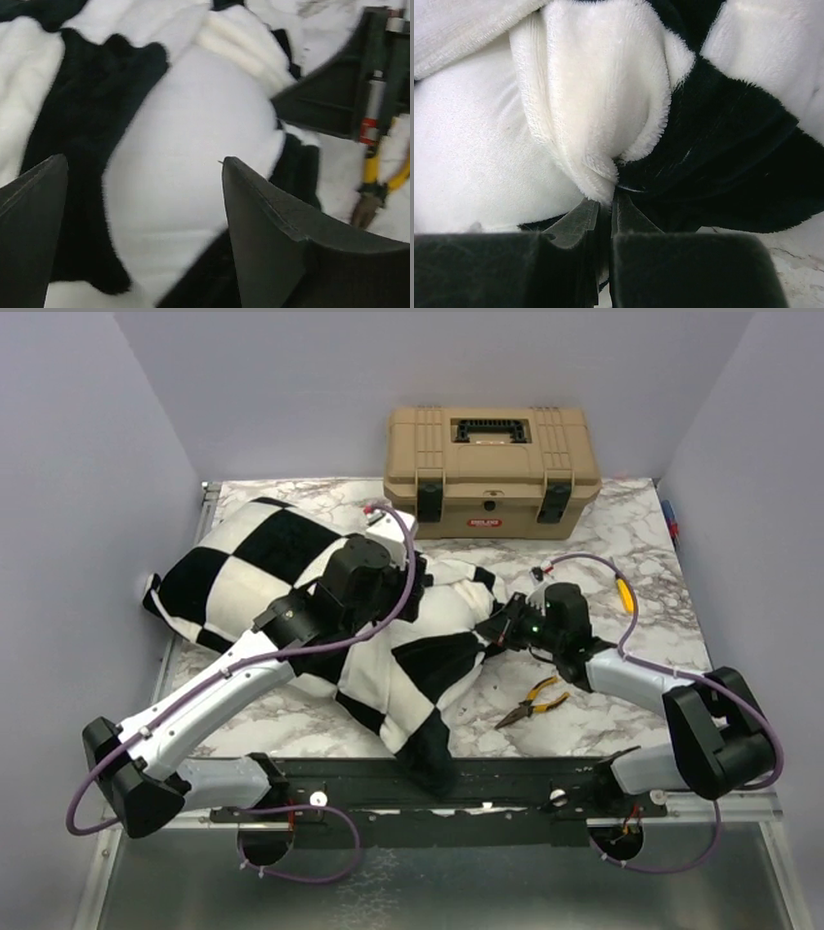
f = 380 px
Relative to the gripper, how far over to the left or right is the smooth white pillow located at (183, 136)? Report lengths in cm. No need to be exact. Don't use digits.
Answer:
right by two centimetres
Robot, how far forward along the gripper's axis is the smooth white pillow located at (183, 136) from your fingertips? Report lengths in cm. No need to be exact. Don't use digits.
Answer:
six centimetres
